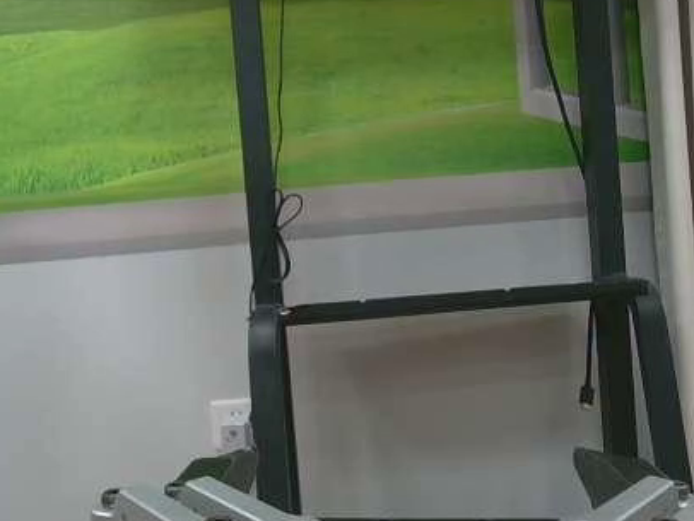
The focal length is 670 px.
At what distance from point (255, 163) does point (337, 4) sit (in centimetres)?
33.2

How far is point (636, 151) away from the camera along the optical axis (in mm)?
1094

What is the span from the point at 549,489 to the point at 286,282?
22.10 inches

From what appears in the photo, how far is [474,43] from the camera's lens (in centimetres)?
110.6

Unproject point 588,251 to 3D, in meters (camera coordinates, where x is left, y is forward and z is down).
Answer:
(-0.403, 1.096, -0.014)

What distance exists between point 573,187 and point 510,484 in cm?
50.8

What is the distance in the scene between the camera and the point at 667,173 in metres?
0.993

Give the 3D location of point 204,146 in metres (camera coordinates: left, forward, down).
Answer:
(0.230, 1.112, -0.184)

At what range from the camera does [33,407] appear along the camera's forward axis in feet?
3.630

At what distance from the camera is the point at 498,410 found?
1.089 metres

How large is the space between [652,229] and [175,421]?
850 mm

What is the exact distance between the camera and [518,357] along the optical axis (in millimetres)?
1090

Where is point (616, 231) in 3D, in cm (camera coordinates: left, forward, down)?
(-40.3, 98.4, -4.4)

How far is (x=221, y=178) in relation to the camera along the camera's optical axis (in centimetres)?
111.0

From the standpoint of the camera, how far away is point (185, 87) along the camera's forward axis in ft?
3.660

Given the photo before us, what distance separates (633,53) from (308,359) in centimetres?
73.4

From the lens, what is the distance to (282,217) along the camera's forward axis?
1.103 m

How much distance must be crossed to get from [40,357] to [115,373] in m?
0.124
